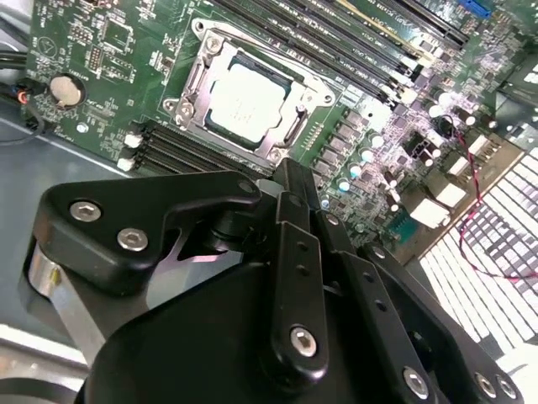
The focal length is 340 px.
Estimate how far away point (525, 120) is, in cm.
20.6
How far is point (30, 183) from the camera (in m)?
0.206
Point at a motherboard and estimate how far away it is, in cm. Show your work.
Position in the image: (359, 90)
Edge pixels: (50, 123), (498, 123)
Apparent size = 498 - 50 = 448 px
Physical size ≈ 31.4 cm
Distance = focal length × physical size / apparent size = 340 × 31.4 / 448 = 23.8 cm
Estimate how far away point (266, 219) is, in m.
0.112
